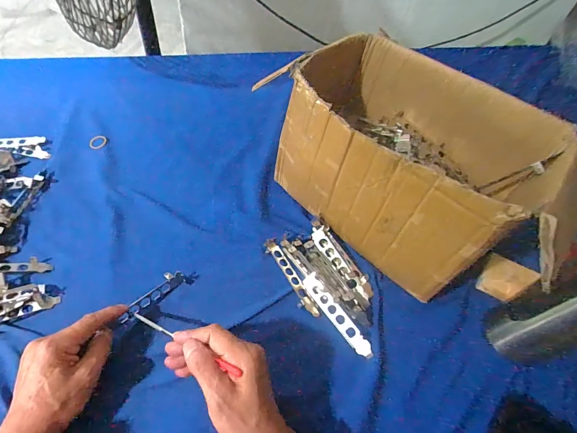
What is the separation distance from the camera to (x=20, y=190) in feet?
1.571

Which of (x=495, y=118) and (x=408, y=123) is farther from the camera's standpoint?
(x=408, y=123)

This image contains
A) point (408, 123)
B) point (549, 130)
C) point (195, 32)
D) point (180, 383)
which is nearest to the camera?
point (180, 383)

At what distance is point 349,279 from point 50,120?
0.609 metres

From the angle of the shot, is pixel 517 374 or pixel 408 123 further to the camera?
pixel 408 123

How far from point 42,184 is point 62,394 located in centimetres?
35.4

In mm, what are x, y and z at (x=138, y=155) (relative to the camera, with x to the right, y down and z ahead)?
(-270, -109, 573)

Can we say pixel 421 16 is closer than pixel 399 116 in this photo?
No

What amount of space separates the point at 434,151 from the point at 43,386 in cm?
53.7

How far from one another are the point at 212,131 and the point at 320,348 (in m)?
0.440

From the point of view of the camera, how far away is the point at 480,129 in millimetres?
479

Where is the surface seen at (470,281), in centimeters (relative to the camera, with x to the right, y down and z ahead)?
(25.3, 9.1, 50.2)

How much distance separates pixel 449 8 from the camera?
3.417ft

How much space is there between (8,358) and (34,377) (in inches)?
4.25

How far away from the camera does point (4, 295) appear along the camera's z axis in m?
0.379

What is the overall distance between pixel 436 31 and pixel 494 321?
0.987 metres

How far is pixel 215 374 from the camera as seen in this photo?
294 millimetres

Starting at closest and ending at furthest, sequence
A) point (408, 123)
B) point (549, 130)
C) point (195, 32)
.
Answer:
1. point (549, 130)
2. point (408, 123)
3. point (195, 32)

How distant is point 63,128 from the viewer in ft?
1.896

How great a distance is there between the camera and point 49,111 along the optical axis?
1.994ft

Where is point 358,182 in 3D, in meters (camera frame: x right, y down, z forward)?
(0.079, -0.040, 0.402)

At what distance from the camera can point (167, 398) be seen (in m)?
0.352

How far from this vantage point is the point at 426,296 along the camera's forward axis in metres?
0.446
